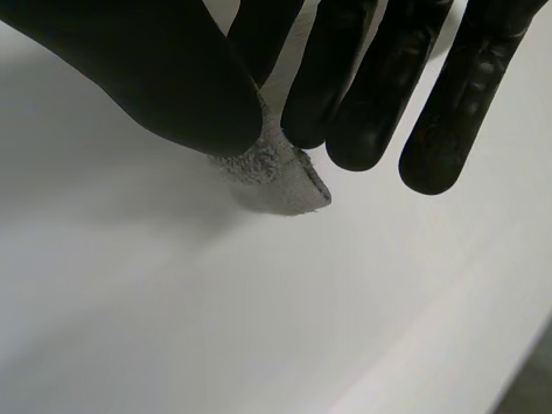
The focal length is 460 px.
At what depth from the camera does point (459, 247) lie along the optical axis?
0.382 m

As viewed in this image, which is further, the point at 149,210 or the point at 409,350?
the point at 409,350

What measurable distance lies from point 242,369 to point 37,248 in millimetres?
126

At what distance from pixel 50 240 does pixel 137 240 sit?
0.125 ft

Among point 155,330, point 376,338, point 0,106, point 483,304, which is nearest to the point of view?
point 0,106

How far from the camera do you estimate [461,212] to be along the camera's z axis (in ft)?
1.273

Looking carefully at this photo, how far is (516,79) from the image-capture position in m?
0.473

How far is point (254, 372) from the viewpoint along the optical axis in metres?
0.266

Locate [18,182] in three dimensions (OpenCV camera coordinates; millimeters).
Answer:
(-109, -10, 196)

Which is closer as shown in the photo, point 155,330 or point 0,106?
point 0,106

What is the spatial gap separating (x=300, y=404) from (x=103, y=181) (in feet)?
0.581

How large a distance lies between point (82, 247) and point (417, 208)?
241 millimetres

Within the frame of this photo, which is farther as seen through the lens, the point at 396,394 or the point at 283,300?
the point at 396,394

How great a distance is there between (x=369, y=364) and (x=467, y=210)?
0.539 feet

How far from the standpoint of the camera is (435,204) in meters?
0.366

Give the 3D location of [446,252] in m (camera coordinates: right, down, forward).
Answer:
(0.138, 0.037, 0.371)

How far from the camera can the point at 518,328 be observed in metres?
0.446

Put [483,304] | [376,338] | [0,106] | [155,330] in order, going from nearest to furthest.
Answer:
1. [0,106]
2. [155,330]
3. [376,338]
4. [483,304]

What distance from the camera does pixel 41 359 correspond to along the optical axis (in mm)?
204

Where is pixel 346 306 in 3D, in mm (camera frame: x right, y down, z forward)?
(46, 65, 303)

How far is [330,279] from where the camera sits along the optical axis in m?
0.295

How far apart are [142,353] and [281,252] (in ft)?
0.306

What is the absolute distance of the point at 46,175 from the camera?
0.662ft
